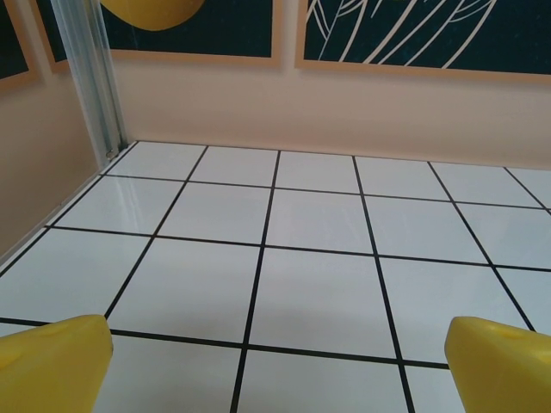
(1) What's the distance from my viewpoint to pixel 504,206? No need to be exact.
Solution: 37 cm
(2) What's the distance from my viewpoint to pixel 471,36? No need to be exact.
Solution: 40 cm
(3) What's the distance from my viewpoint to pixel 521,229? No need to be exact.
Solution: 34 cm
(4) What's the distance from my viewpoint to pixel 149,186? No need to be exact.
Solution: 38 cm
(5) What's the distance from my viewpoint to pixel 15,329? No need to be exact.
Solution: 22 cm
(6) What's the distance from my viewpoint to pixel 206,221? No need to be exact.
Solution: 33 cm
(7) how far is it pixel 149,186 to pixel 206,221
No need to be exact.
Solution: 10 cm
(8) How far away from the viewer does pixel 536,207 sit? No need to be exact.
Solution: 37 cm
